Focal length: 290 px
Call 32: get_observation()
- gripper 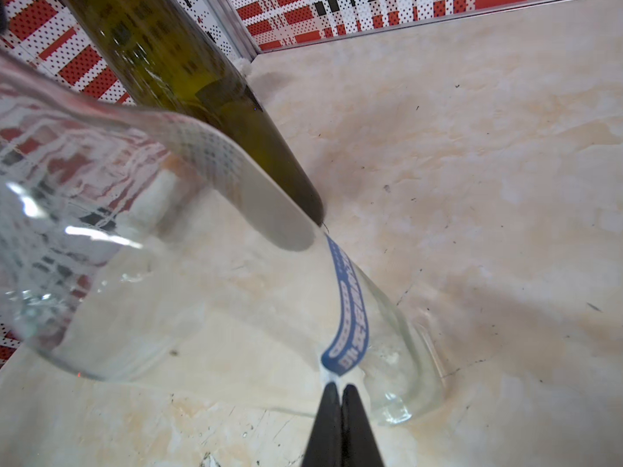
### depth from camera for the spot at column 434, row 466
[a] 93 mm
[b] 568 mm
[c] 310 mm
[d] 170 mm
d

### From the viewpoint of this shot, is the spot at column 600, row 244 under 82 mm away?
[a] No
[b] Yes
a

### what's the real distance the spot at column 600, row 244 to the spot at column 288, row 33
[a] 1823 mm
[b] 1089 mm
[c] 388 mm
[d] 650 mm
d

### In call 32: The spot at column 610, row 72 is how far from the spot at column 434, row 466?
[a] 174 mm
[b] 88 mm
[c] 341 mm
c

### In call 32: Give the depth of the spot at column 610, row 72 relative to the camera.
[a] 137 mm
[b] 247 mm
b

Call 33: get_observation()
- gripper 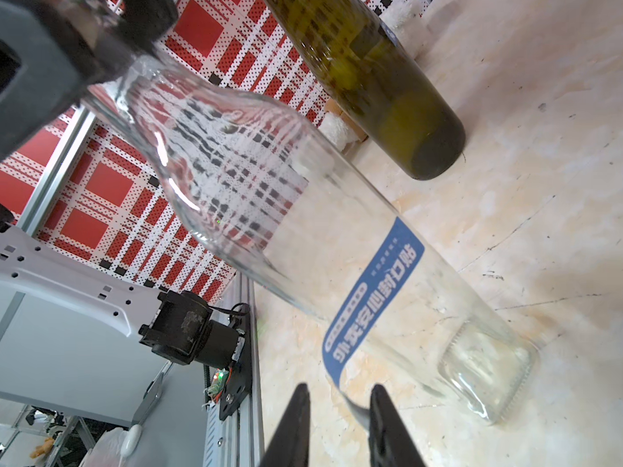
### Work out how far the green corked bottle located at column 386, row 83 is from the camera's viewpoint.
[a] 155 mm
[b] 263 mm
b

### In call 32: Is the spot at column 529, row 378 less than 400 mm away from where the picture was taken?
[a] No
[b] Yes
b

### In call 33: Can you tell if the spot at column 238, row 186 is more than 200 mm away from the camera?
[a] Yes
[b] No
b

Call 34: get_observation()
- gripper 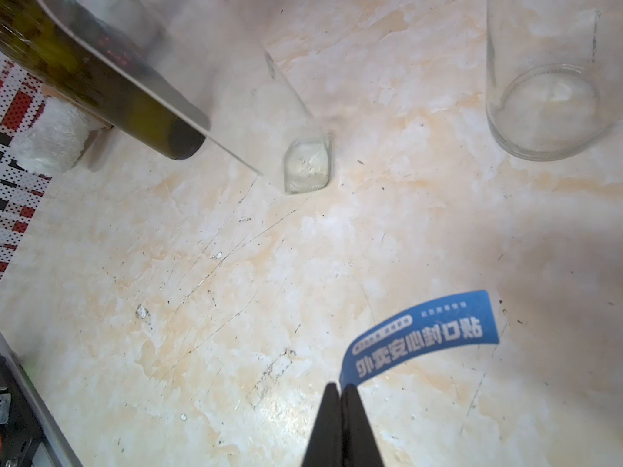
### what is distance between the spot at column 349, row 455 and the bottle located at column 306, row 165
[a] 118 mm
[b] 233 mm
b

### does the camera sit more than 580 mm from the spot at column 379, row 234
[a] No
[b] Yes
a

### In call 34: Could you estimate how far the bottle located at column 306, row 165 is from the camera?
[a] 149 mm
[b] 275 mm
b

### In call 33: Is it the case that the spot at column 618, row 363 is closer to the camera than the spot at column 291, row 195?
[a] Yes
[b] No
b

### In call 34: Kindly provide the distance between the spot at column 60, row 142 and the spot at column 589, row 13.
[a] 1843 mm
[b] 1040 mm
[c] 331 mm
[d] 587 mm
d

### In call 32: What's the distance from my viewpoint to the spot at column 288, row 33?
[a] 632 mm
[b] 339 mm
a

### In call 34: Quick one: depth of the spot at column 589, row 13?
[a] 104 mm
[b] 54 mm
a

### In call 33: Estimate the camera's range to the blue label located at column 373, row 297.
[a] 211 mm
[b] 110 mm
b

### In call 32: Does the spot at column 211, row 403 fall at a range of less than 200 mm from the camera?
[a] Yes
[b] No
b

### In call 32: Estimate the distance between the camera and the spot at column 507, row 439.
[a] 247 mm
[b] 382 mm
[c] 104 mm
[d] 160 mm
d

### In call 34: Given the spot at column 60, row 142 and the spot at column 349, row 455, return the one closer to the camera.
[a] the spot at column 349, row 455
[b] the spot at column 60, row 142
a

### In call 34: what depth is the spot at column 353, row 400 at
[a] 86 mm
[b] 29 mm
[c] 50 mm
a

